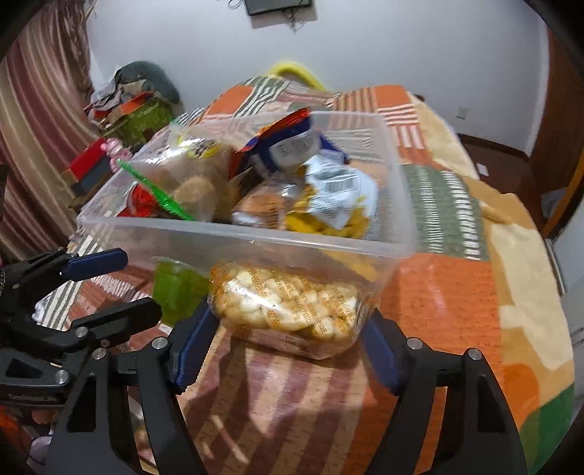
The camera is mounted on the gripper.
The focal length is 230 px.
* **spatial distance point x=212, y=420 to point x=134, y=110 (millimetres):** 1761
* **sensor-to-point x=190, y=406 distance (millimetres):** 103
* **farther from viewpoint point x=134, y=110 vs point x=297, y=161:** point x=134, y=110
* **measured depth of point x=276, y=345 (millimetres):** 113
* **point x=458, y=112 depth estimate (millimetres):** 1072
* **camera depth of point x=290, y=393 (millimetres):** 106
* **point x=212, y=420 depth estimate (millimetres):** 97
